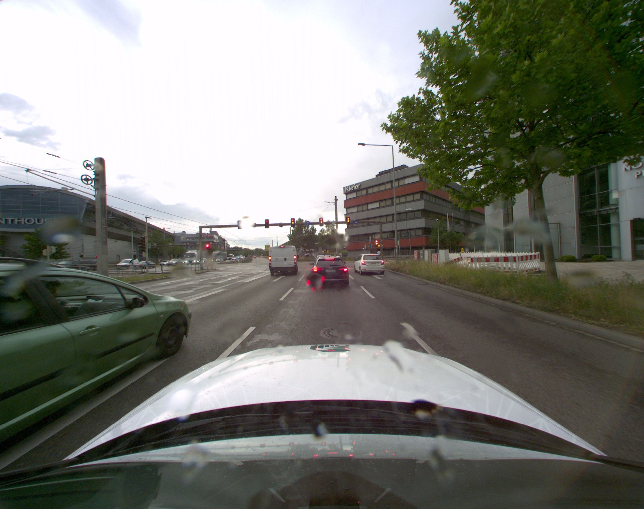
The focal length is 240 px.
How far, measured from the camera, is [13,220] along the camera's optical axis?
1975 inches

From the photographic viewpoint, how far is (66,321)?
226cm

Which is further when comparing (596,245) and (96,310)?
(596,245)

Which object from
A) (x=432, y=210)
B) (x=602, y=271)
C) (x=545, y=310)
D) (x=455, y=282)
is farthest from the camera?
(x=432, y=210)

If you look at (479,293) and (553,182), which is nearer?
(479,293)

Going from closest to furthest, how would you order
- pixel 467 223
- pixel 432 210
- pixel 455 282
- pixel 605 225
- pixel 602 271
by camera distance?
pixel 455 282
pixel 602 271
pixel 605 225
pixel 432 210
pixel 467 223

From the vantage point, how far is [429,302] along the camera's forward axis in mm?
7062

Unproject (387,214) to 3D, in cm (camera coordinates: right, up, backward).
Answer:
(1478, 937, -5876)

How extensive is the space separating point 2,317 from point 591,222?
34.1 metres

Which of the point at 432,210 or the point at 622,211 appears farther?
the point at 432,210

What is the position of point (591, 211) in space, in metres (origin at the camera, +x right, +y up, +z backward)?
(20.36, 3.14, -18.51)

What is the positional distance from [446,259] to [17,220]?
80.7 m

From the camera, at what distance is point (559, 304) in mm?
5667

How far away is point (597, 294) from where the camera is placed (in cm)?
492

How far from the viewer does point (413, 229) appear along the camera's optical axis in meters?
54.3

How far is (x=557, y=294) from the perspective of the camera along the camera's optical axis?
19.7ft

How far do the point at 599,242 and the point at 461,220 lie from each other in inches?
2035

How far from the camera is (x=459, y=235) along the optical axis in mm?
48270

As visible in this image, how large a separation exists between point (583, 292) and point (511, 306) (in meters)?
1.51

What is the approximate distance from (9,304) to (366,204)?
212 feet

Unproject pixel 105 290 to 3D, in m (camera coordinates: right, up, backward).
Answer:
(-2.49, -0.42, -2.71)

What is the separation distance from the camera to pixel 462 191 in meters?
9.52

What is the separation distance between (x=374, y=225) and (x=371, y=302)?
55.6 m
